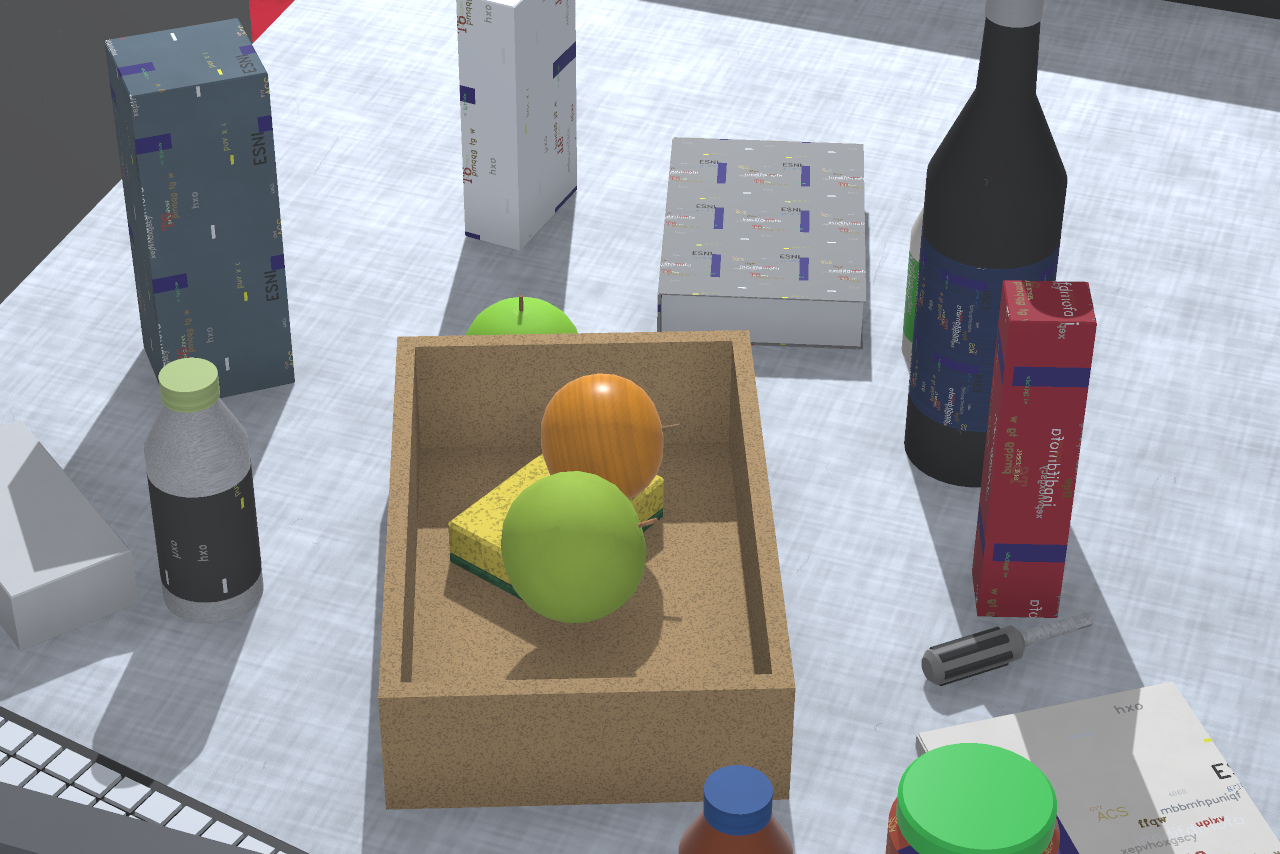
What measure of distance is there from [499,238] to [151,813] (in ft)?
1.800

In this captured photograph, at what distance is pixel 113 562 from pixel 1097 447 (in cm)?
56.8

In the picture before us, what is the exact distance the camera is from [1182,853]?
4.225ft

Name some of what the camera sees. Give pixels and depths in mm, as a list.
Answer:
- bottle (981,243): 1431 mm

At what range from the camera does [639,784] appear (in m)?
1.318

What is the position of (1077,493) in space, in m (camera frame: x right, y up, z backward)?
(0.250, -0.038, -1.526)

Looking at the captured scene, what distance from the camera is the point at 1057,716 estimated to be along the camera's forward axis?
1.364 m

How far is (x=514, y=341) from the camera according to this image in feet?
4.961

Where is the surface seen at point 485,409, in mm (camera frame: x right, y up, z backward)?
(-89, 10, -1536)

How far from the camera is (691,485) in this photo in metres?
1.524

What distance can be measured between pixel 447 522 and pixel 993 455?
316 millimetres

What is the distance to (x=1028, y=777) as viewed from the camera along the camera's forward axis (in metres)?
1.155

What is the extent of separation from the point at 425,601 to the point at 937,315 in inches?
12.67

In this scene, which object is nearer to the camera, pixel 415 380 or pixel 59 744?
pixel 59 744

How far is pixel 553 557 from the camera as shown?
1.351 meters

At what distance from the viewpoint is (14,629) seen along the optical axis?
4.611 ft

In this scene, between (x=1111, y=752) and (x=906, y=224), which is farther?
(x=906, y=224)

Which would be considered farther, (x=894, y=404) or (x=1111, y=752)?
(x=894, y=404)
